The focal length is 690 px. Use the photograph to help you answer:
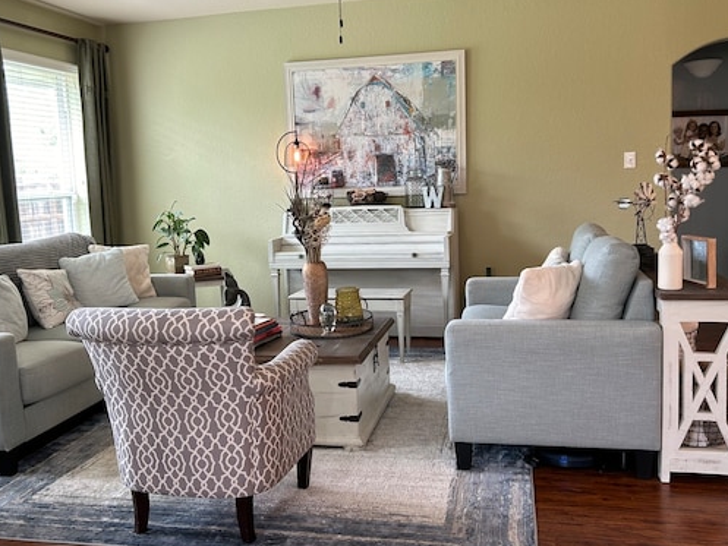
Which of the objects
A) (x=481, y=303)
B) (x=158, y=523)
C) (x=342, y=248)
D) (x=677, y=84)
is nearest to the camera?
(x=158, y=523)

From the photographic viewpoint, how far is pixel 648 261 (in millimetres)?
3327

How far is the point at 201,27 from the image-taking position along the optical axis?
561 cm

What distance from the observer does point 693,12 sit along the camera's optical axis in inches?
187

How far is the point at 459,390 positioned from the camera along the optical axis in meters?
2.84

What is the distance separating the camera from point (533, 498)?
266 cm

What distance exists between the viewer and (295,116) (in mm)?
5497

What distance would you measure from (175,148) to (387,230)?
6.73 feet

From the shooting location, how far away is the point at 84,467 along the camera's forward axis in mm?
3105

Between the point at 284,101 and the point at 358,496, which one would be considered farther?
the point at 284,101

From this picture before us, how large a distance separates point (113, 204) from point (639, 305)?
4517 mm

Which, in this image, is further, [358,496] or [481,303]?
[481,303]

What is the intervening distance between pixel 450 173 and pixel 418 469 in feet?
9.11

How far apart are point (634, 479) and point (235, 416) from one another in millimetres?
1633

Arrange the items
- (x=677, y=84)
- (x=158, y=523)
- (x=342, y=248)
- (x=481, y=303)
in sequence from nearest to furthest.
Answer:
(x=158, y=523) < (x=481, y=303) < (x=342, y=248) < (x=677, y=84)

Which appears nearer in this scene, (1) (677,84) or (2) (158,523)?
(2) (158,523)

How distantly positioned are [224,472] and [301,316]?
146 cm

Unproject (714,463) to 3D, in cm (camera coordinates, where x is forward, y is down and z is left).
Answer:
(271, 73, -135)

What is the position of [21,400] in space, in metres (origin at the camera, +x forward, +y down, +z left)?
(3.09, 0.56, 1.52)

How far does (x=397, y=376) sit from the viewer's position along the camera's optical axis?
423 cm

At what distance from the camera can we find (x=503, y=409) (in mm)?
2808

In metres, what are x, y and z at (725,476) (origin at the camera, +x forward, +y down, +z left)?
(2.79, 0.81, -1.44)

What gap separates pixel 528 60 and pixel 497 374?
309 cm
